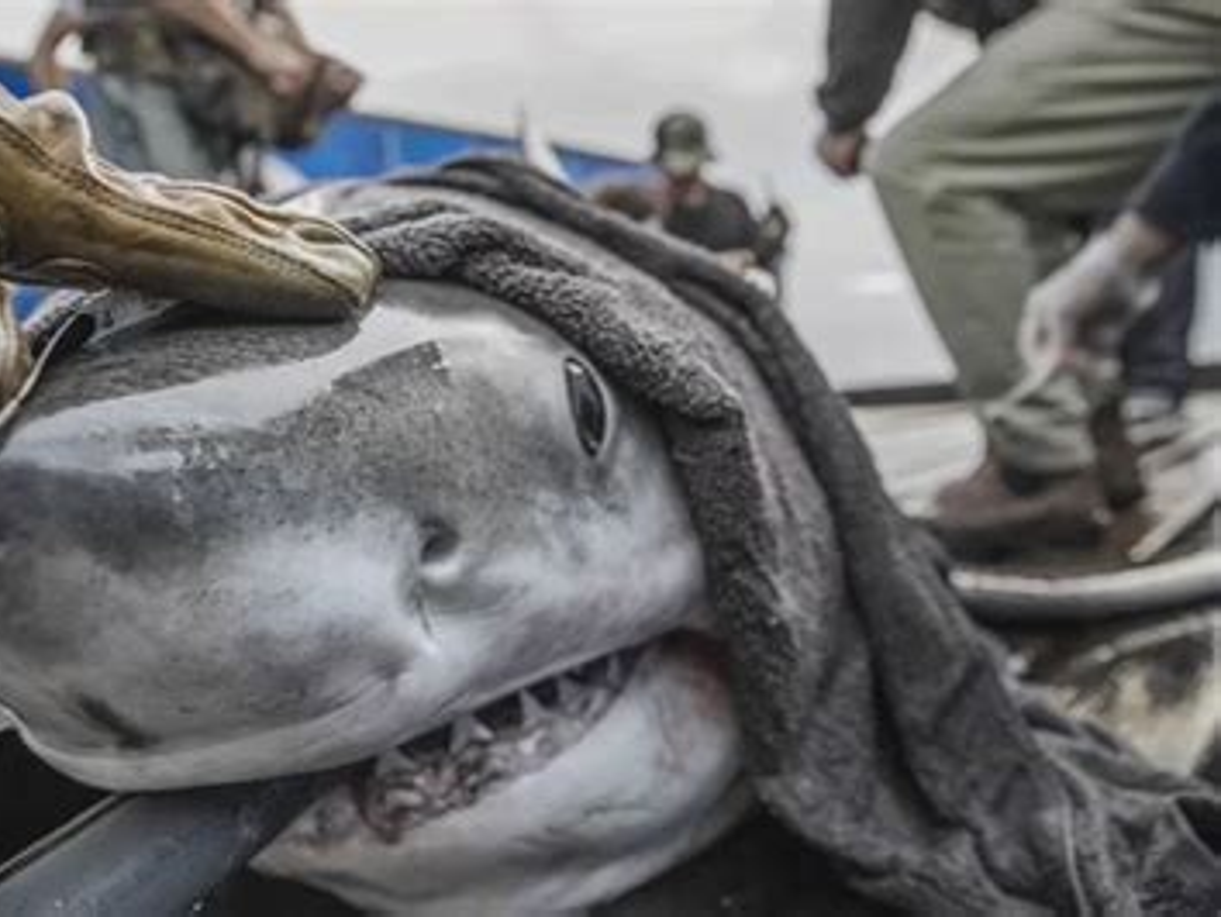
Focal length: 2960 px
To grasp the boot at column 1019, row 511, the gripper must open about 12 centimeters.
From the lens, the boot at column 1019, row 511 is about 444 centimeters away.
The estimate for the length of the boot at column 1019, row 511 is 27 centimeters.
